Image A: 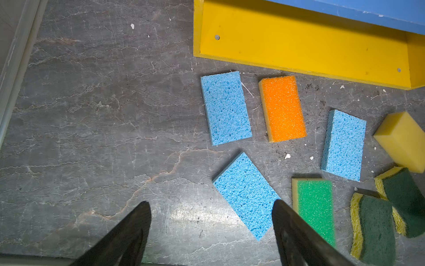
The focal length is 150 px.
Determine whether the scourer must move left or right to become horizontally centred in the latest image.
left
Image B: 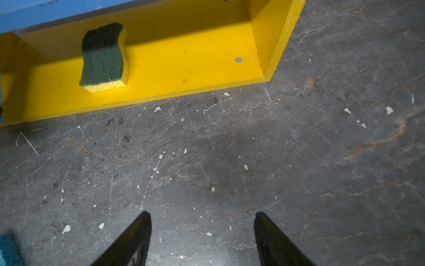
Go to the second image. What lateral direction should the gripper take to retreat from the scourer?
right
